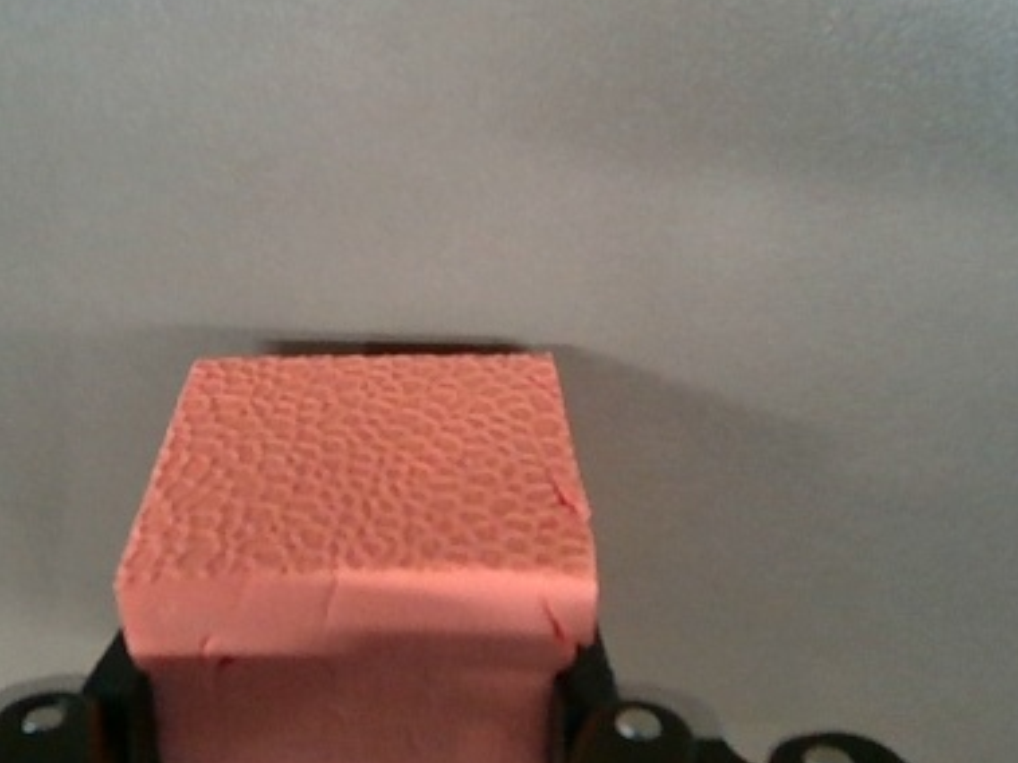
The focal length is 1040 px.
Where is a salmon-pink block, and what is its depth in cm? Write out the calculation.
Location: (355, 587)
Opposite edges: (124, 628), (592, 628)
Apparent size = 592 − 124 = 468 px
True size ≈ 5.6 cm
Depth = focal length × true size / apparent size = 1040 × 5.6 / 468 = 12.4 cm
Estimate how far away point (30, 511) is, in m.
0.21
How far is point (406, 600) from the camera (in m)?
0.12
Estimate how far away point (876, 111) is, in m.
0.17
